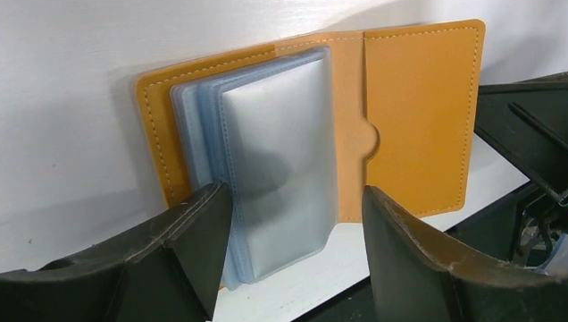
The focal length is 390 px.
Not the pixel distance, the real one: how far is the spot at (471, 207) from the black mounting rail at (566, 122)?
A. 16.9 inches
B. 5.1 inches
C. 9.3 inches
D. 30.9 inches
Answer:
B.
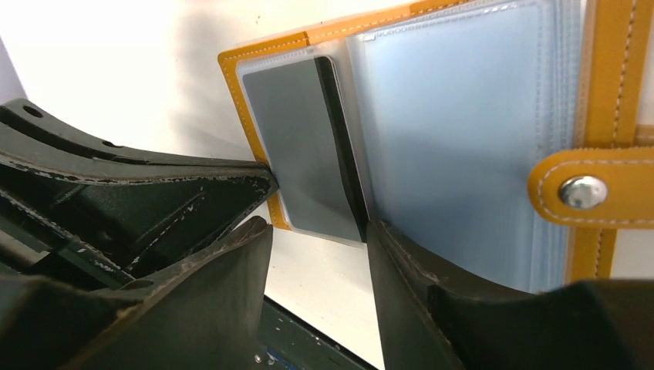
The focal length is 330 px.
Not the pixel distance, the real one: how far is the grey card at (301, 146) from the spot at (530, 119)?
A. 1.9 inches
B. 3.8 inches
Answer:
B.
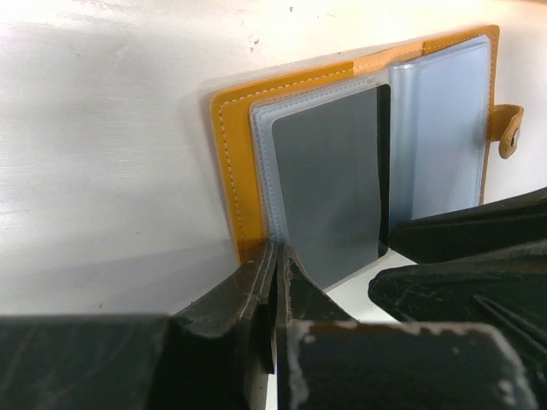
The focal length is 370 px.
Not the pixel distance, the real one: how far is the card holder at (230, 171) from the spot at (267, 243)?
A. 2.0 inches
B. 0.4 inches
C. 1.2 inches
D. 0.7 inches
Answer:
C.
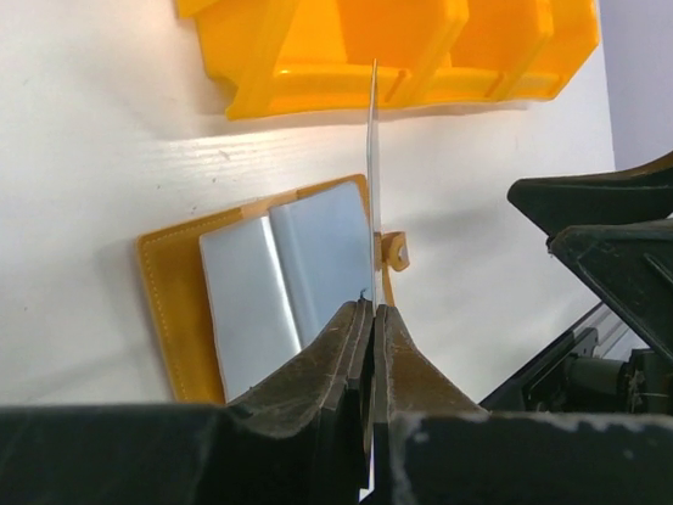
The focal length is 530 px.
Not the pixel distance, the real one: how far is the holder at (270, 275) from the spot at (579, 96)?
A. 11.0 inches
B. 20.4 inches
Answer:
B.
